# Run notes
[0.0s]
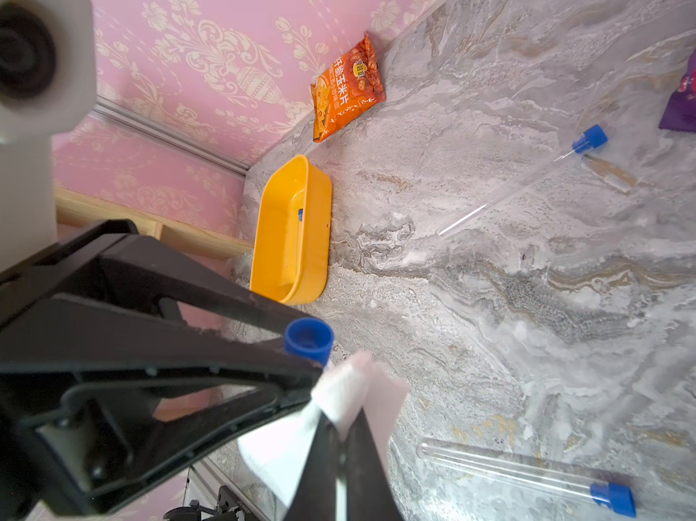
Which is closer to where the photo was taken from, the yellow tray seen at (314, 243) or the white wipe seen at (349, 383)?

the white wipe

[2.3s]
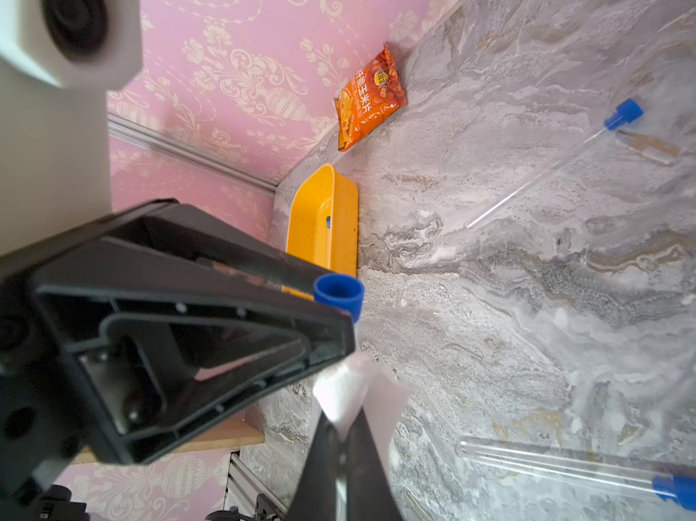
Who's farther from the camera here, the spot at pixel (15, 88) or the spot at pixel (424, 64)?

the spot at pixel (424, 64)

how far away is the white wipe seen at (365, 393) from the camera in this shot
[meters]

0.091 metres

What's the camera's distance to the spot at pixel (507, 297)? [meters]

0.293 metres

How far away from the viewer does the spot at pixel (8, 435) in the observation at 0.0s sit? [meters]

0.070 metres

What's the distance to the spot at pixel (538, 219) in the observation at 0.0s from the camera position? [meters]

0.273 metres

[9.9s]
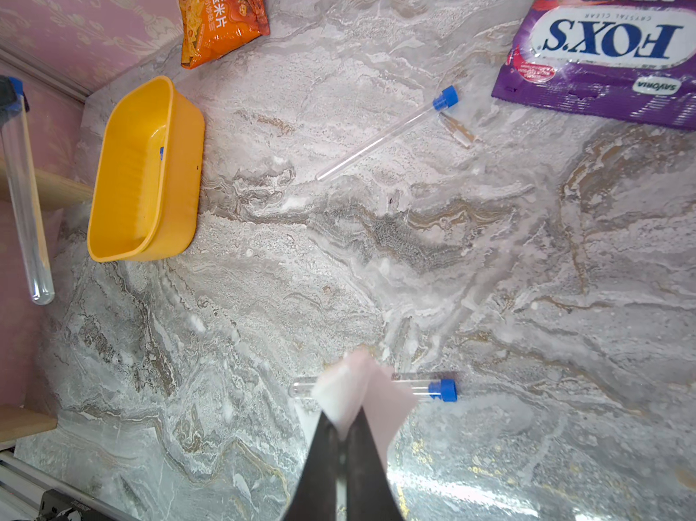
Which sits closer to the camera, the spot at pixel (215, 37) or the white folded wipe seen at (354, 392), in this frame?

the white folded wipe seen at (354, 392)

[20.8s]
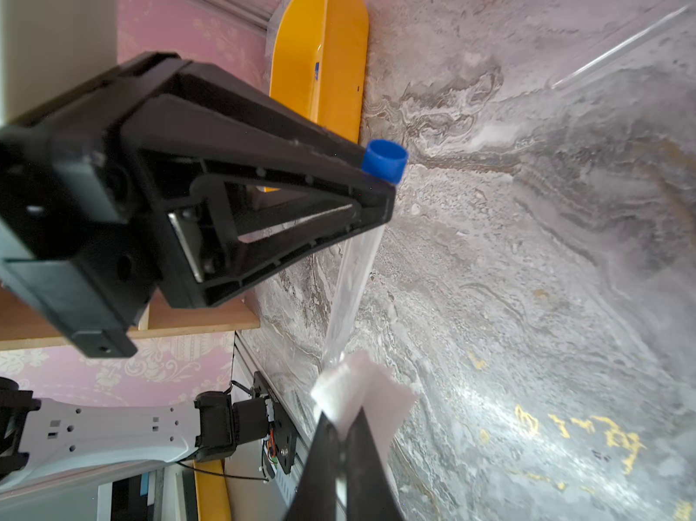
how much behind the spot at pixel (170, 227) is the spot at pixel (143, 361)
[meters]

0.599 metres

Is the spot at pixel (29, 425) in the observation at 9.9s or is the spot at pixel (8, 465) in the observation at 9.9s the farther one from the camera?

the spot at pixel (8, 465) in the observation at 9.9s

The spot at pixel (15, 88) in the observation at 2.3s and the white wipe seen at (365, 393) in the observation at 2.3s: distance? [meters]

0.120 metres

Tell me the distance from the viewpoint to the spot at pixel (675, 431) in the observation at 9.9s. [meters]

0.190 metres

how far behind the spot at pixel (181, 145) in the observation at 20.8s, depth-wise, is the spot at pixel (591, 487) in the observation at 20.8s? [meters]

0.090 metres

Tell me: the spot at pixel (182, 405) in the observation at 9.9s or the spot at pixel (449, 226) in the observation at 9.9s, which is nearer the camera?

the spot at pixel (449, 226) in the observation at 9.9s

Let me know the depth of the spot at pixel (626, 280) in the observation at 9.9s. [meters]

0.212 metres

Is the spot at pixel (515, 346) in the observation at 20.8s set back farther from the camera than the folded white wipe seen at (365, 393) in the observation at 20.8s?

yes

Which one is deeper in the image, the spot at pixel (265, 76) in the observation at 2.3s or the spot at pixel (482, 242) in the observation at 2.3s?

the spot at pixel (265, 76) in the observation at 2.3s

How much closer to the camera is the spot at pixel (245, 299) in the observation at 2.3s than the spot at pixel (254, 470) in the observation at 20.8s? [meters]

0.515 metres

